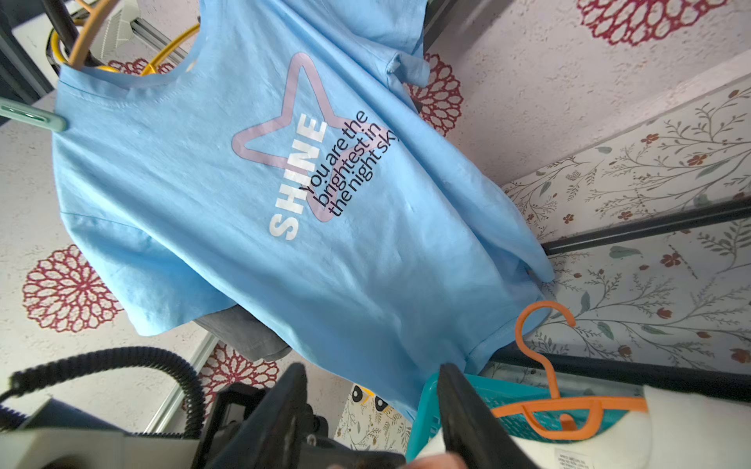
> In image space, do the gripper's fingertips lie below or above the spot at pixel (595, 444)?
above
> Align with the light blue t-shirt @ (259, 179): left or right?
left
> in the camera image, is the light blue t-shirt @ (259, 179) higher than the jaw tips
yes
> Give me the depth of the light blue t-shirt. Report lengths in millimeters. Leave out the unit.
304
